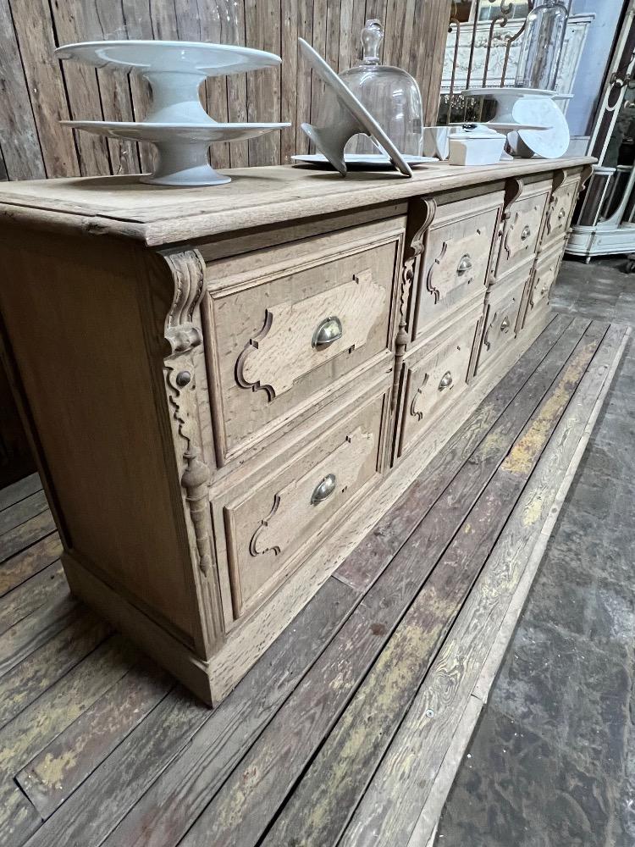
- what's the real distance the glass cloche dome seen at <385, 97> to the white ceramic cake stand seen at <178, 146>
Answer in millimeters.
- Approximately 711 millimeters.
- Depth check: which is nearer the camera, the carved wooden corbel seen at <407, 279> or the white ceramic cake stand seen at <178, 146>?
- The white ceramic cake stand, I think.
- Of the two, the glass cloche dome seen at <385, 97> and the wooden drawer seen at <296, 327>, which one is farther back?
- The farther one is the glass cloche dome.
